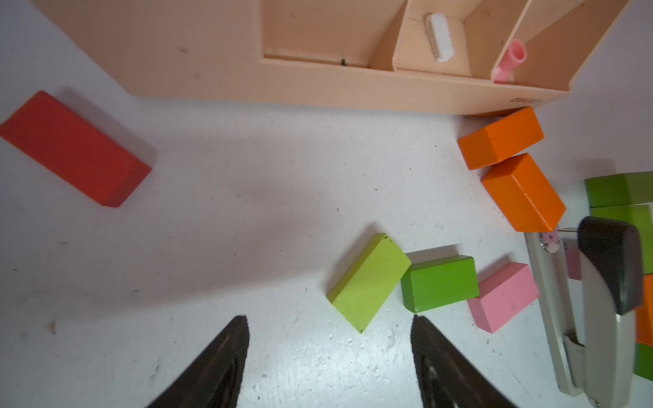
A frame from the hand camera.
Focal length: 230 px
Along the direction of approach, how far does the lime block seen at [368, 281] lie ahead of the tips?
approx. 2.1 inches
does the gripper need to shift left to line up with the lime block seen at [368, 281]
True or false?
false
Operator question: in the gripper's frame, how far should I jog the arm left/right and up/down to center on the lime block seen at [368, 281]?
right 1.1 inches, down 1.2 inches
